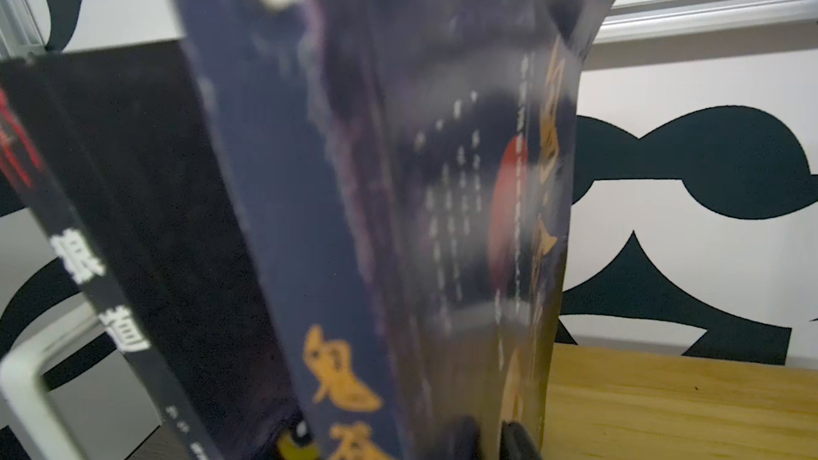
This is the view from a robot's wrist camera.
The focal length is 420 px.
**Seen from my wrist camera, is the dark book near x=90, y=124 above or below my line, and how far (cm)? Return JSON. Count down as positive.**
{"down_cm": -6.1}

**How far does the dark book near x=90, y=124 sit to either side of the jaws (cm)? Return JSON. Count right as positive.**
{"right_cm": -7.3}

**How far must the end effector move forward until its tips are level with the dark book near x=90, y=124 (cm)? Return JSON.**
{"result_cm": 2.7}

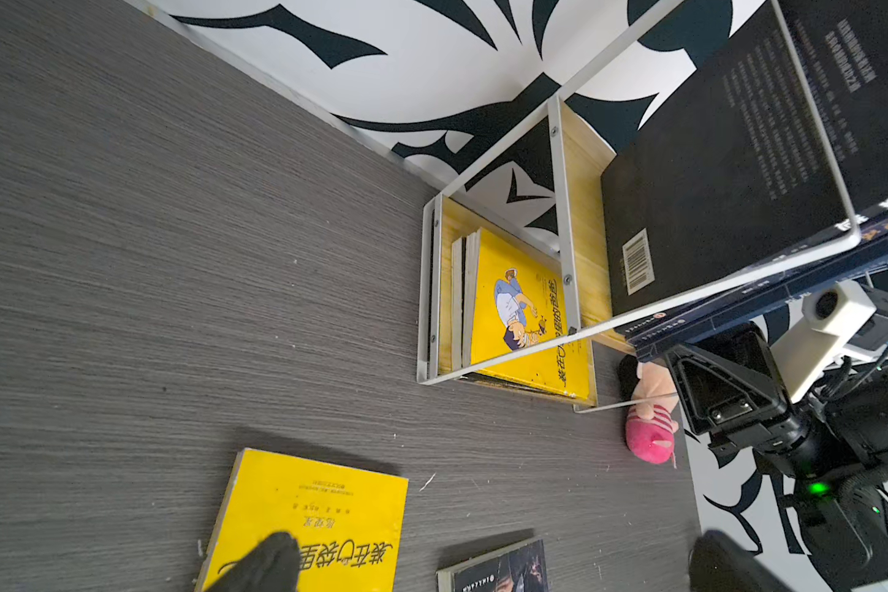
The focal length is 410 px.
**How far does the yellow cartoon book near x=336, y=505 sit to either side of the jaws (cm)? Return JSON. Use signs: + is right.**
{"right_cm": -11.9}

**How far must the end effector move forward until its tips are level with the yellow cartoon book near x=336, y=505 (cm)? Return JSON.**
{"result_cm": 16.7}

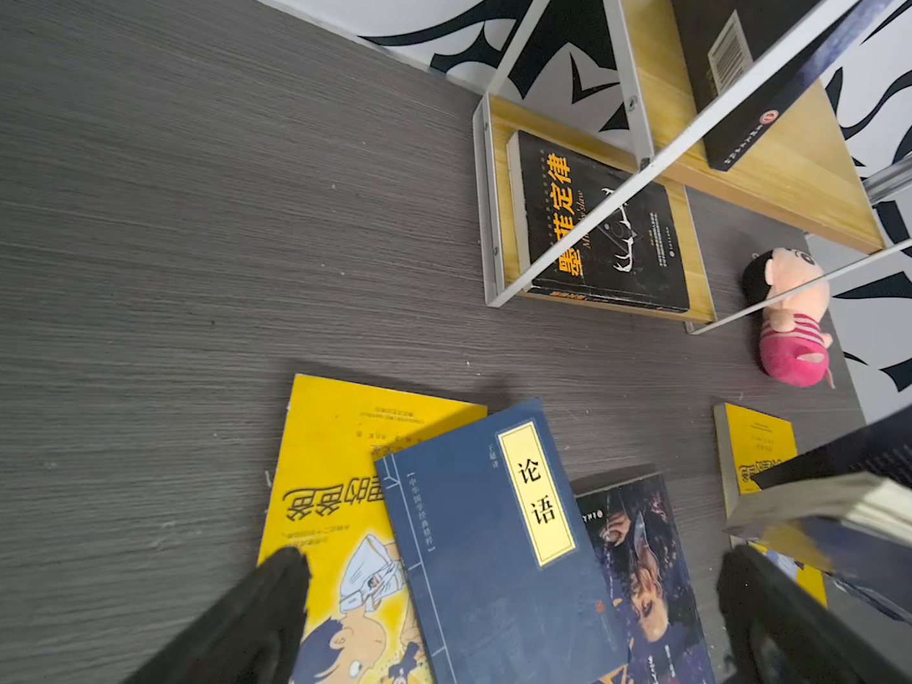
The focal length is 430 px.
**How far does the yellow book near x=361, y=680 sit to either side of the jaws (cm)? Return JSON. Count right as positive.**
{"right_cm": -8.6}

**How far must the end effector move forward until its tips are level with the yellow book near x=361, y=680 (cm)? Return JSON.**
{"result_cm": 7.8}

